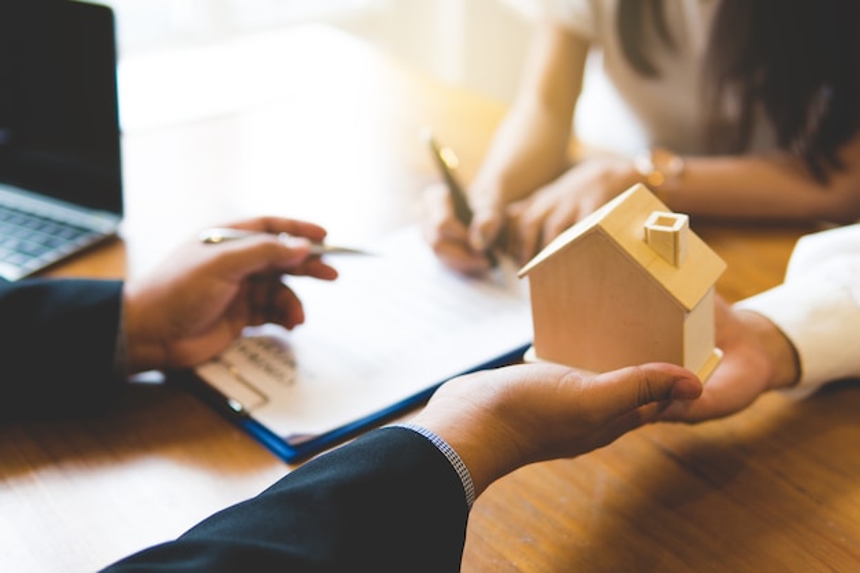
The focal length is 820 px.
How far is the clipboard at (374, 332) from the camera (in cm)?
79.2
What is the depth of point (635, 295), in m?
0.598
